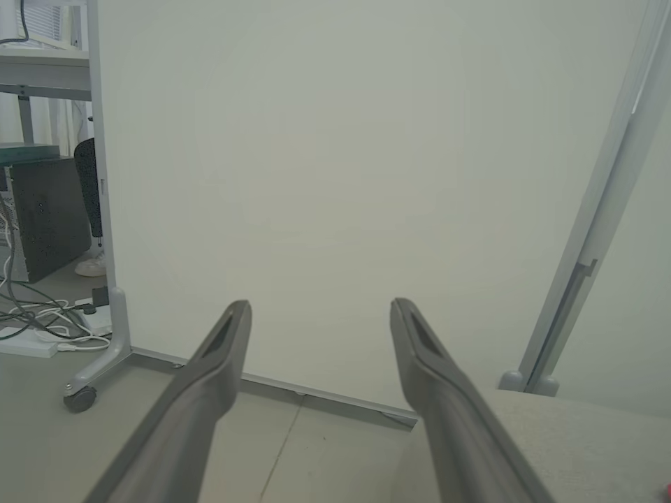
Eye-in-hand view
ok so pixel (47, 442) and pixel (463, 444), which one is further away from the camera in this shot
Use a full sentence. Between pixel (47, 442) and pixel (463, 444), the one lying at greater depth is pixel (47, 442).
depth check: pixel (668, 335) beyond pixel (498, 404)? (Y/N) Y
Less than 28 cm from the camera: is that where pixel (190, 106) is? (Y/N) N
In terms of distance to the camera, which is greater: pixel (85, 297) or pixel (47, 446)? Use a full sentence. Checking pixel (85, 297) against pixel (47, 446), the farther from the camera turns out to be pixel (85, 297).
